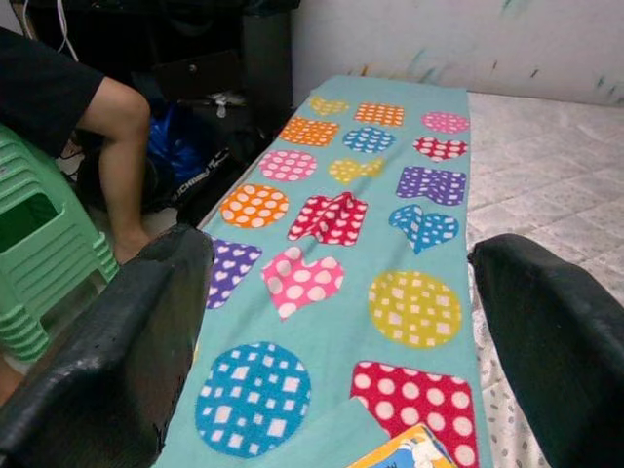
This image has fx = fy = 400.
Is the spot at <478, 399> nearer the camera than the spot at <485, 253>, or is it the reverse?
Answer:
the spot at <485, 253>
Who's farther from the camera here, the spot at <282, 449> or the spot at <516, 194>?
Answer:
the spot at <516, 194>
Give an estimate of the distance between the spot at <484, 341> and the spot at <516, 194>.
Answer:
about 400 millimetres
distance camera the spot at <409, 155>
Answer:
about 914 millimetres
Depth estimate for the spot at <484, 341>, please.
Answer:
about 520 millimetres
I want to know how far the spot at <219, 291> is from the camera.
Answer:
about 583 millimetres
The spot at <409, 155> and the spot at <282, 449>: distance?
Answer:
about 691 millimetres
